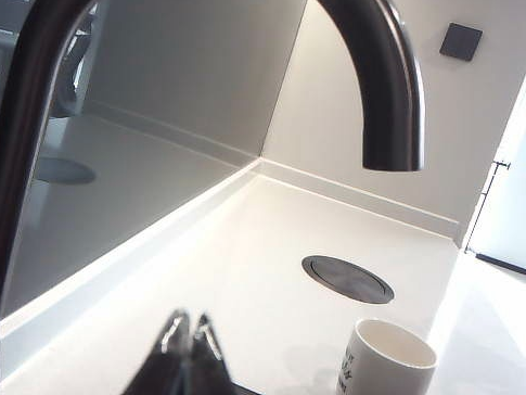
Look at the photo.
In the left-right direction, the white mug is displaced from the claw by 14.9 cm to the right.
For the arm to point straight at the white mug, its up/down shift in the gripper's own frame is 34.0 cm down.
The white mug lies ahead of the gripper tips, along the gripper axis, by 24.7 cm.
